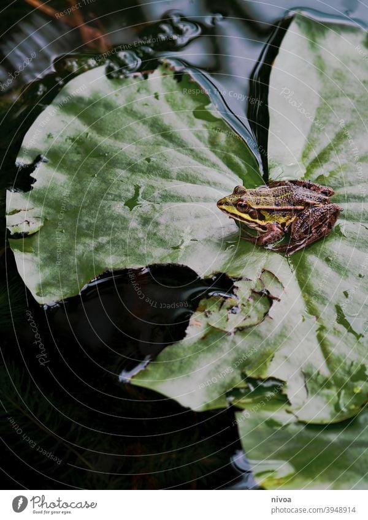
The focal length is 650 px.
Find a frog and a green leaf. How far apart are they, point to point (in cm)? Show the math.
Frog: at (282, 212), depth: about 23.3 cm
Green leaf: at (126, 182), depth: about 24.0 cm
Offset in the image plane: about 5.8 cm
Depth offset = 24.0 - 23.3 = 0.7 cm
Straight-line distance = sqrt(offset in the image plane^2 + depth offset^2) = sqrt(5.8^2 + 0.7^2) = 5.8 cm
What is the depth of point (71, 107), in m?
0.245
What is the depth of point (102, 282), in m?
0.234
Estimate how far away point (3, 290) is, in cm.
23.6
